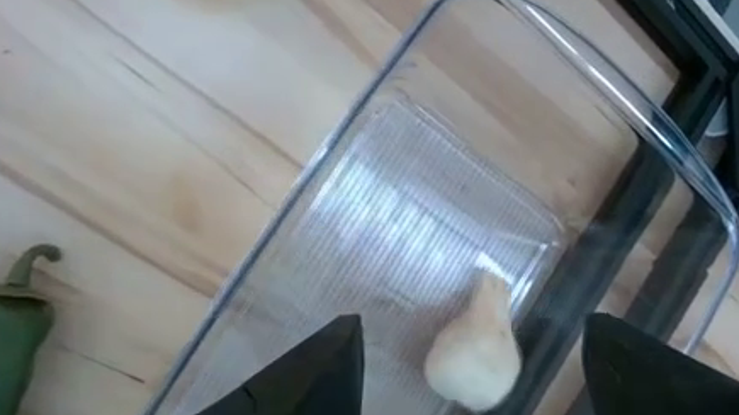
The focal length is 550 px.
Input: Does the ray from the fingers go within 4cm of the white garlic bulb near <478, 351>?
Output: No.
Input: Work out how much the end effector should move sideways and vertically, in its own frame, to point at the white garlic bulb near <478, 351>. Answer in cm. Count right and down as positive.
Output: 1.4, 7.9
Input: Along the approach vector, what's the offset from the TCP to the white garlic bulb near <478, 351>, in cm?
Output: 12.6
